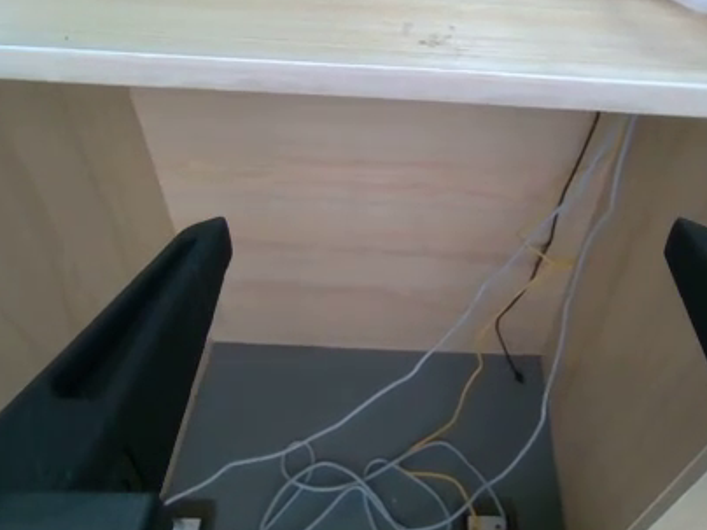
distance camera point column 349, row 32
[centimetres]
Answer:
31.7
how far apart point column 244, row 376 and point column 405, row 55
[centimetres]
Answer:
113.1
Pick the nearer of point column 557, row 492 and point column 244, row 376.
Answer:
point column 557, row 492
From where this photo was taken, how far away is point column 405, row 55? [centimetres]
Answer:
29.6
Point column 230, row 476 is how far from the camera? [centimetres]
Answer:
119.5
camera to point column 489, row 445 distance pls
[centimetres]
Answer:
119.3
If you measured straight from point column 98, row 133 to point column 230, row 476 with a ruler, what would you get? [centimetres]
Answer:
70.8
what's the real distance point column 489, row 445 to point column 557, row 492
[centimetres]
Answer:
16.0
